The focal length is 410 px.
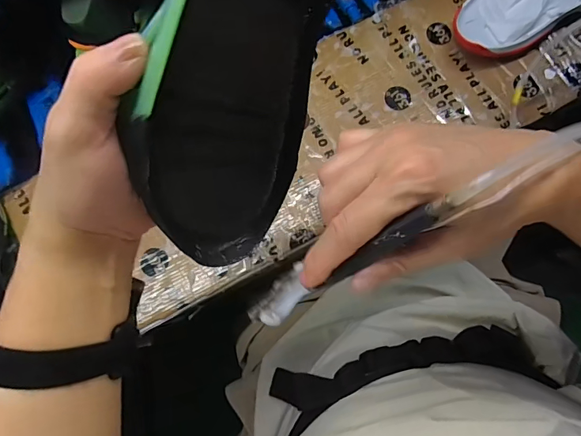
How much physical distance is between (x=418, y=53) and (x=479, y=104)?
10.1 cm

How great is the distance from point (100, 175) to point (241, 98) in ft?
0.280

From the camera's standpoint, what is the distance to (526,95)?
0.484 metres

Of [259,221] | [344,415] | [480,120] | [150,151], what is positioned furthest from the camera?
[480,120]

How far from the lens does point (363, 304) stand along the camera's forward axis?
566 mm

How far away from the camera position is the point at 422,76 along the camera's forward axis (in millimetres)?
503

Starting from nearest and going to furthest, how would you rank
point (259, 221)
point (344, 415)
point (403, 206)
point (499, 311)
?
point (403, 206)
point (259, 221)
point (344, 415)
point (499, 311)

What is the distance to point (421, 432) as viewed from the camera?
268 mm

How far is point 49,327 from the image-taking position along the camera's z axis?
25.9cm

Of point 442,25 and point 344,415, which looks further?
point 442,25

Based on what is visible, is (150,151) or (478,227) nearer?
(478,227)

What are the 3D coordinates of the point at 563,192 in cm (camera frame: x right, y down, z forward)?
(14.1, -1.3, 19.7)

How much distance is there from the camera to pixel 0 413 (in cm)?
25.4

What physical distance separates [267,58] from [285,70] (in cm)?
1.2

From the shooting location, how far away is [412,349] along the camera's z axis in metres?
0.356

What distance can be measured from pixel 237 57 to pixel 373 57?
33.9 centimetres

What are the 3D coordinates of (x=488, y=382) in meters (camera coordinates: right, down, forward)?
(0.159, 0.132, 0.316)

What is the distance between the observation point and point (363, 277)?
22.4cm

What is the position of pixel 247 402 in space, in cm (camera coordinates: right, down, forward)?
(-4.9, 22.3, 51.5)

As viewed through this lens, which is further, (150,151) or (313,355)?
(313,355)

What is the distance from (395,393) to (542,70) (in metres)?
0.435

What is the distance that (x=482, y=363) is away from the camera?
0.341 meters

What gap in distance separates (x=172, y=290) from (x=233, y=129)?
11.51 inches
